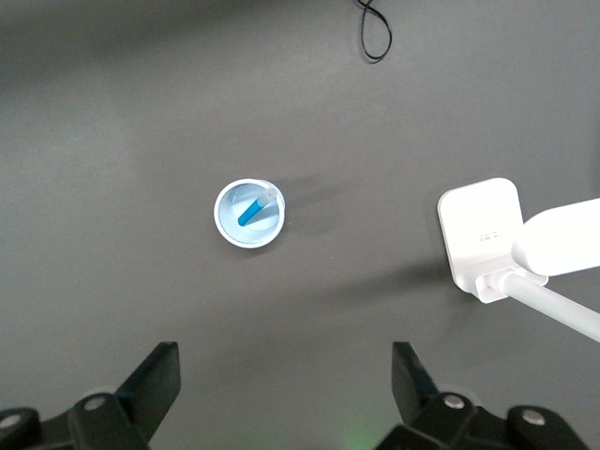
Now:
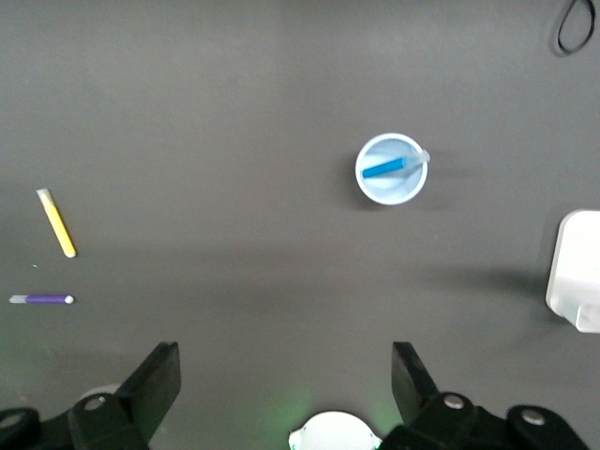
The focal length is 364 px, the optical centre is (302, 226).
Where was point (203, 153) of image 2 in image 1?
[82, 250]
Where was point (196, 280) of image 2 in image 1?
[118, 379]
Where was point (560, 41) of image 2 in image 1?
[367, 52]
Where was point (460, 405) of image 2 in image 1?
on the gripper
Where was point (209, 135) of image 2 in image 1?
[82, 232]
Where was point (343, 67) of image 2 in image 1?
[186, 130]
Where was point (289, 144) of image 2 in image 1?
[162, 216]
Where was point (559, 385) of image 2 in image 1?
[501, 359]
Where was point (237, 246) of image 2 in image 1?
[147, 330]
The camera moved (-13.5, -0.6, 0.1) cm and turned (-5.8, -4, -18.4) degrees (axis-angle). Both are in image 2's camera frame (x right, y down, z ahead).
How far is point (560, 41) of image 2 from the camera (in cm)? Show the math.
Match in image 1: (367, 52)
Lens distortion: small
With the camera's turn undone = (367, 52) rotated by (5.8, 4, 18.4) degrees = (459, 37)
Disparity in x = 459 - 560 = -101 px
Pixels from centre = 459 - 302 = 157 px
Depth = (focal length * move right - pixels from centre * move ahead) / disparity = (364 * (-13.5) - 157 * 0.1) / (-101) = (-4914 - 15.7) / (-101) = -4929.7 / (-101) = 48.8 cm
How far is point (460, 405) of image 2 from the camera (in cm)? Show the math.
Match in image 1: it moves with the camera, so can't triangulate
Estimated depth: about 10.1 cm
